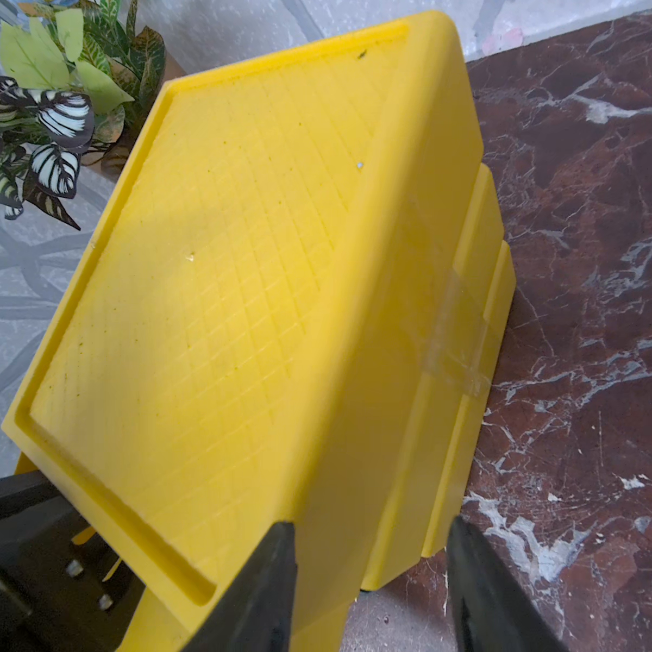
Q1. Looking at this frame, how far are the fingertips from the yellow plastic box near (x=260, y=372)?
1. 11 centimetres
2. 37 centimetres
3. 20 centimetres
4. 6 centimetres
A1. 4

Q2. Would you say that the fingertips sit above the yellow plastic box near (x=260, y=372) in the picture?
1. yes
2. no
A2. 2

